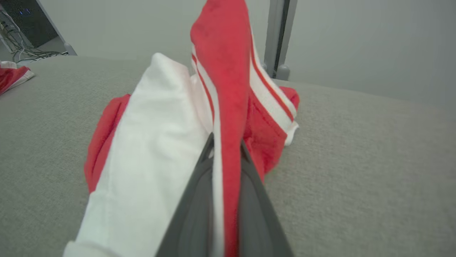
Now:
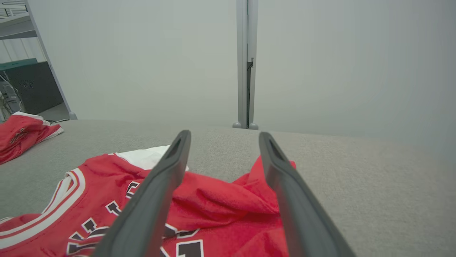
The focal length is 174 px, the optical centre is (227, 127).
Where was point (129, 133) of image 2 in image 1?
[109, 80]
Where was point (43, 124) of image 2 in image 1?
[5, 67]
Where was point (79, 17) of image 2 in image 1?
out of view
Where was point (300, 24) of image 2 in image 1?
out of view
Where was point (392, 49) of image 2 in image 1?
out of view
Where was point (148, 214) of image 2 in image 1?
on the gripper
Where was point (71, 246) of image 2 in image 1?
out of view
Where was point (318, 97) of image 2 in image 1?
[391, 33]
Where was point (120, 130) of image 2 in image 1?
[100, 75]
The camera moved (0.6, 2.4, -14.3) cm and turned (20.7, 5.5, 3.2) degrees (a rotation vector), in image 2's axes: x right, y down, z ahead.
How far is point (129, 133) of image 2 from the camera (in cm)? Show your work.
In image 1: (109, 80)
Lens distortion: small
Without the rotation = (109, 80) rotated by (-20.7, -5.5, -3.2) degrees = (85, 150)
Parallax in x = 85 - 129 = -44 px
Pixels from centre = 85 - 227 = -142 px
Depth = (focal length * move right - pixels from centre * move ahead) / parallax = (174 * 0.6 - (-142) * (-14.3)) / (-44) = (104.4 - 2030.6) / (-44) = -1926.2 / (-44) = 43.8 cm
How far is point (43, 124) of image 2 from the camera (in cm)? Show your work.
In image 1: (5, 67)
Lens distortion: too large to triangulate
Estimated depth: about 42.1 cm
